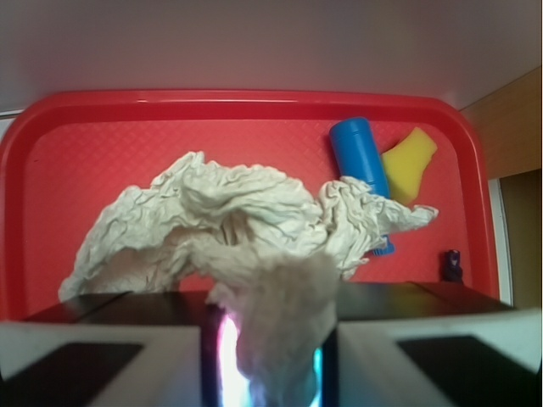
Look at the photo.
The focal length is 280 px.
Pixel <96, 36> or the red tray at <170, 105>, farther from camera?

red tray at <170, 105>

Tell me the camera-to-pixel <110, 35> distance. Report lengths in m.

0.16

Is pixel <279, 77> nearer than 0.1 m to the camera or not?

no

